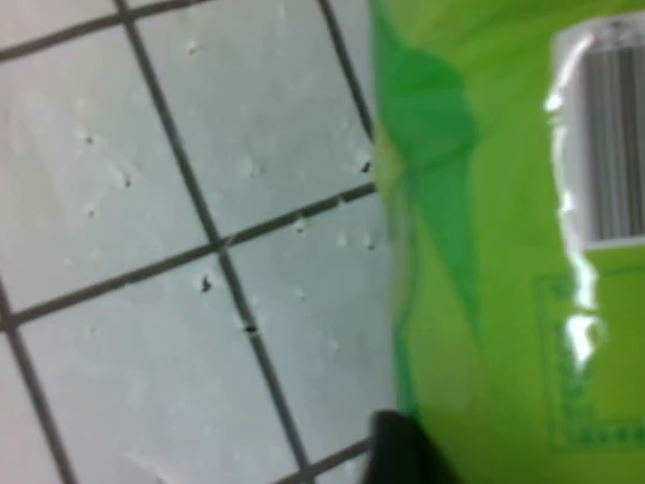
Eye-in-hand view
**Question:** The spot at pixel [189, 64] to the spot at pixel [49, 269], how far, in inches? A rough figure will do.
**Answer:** 2 inches

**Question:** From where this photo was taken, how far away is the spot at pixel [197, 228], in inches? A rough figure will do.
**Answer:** 6 inches

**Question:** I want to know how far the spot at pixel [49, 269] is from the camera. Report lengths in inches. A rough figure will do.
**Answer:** 5 inches

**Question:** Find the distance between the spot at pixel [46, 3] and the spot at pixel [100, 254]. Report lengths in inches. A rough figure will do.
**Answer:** 2 inches

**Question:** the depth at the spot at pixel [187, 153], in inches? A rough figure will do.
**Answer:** 6 inches

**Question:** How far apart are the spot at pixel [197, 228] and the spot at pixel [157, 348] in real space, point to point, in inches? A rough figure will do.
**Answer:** 1 inch

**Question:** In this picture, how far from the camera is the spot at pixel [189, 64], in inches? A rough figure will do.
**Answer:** 6 inches

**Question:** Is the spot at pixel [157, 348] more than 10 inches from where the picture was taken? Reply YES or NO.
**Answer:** NO

